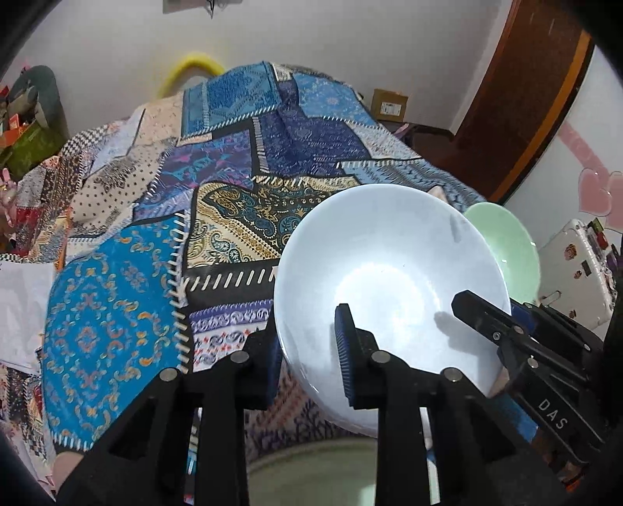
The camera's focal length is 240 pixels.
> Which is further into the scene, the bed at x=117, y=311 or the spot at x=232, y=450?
The bed at x=117, y=311 is the more distant one.
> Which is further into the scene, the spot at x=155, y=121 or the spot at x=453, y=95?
The spot at x=453, y=95 is the more distant one.
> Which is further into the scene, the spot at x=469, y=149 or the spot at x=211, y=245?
The spot at x=469, y=149 is the more distant one.
